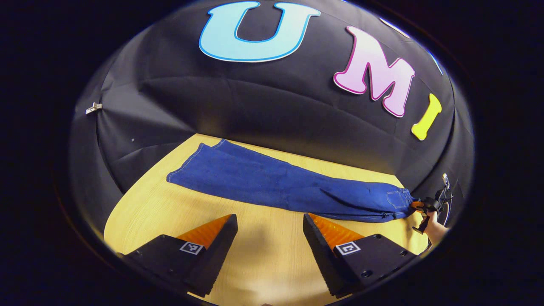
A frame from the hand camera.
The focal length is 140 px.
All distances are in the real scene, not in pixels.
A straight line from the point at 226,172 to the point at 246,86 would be 28 cm long.
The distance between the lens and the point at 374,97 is 30 cm.
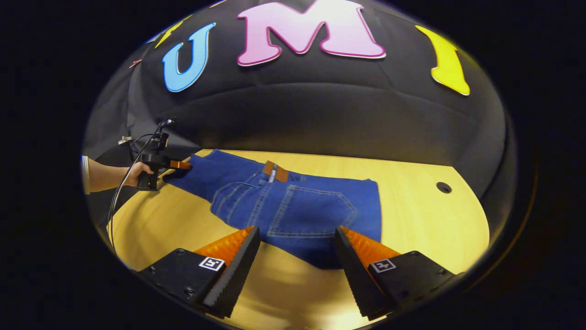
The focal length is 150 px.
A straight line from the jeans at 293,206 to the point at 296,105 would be 31 cm long.
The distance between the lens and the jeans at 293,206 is 26 cm.
